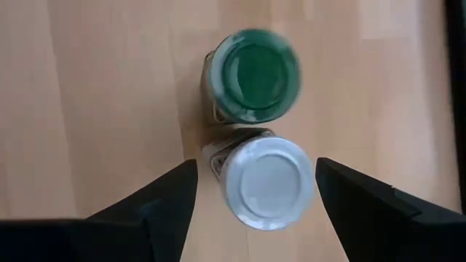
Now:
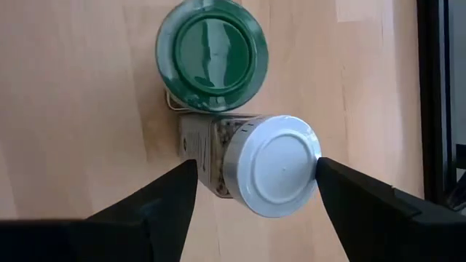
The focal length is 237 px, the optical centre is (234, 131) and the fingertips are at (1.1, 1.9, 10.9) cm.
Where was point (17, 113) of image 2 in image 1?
[78, 119]
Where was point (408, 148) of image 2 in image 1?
[441, 160]
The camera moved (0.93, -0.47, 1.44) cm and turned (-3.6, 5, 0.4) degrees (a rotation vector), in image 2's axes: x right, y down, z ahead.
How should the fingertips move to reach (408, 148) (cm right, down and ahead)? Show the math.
In image 1: (441, 160)
Lens distortion: small
Corrected for the turn = (441, 160) rotated by (3.6, -5, -0.4) degrees = (406, 142)
Parallax in y = 142 - 148 = -6 px, too small to triangulate
Depth ~ 26.3 cm
Right of the camera ~ 19.6 cm
Down from the camera ~ 1.8 cm
Offset = (right, down, depth) - fingertips = (19.6, 1.8, 26.3) - (1.1, 1.9, 10.9) = (18.5, -0.1, 15.4) cm
Between the fingers? no
